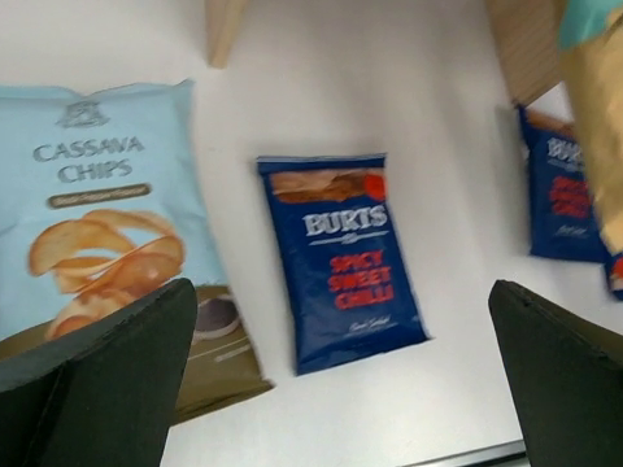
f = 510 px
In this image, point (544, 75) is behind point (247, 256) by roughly 0.134m.
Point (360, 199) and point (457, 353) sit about 0.182m from each other.
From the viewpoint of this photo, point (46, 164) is 0.337m away.
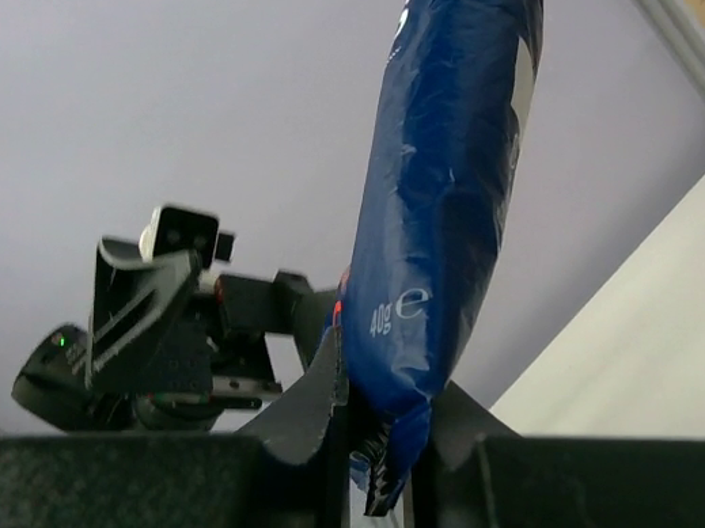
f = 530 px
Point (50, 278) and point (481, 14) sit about 0.690m from each other.
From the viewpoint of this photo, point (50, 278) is 0.662m away.
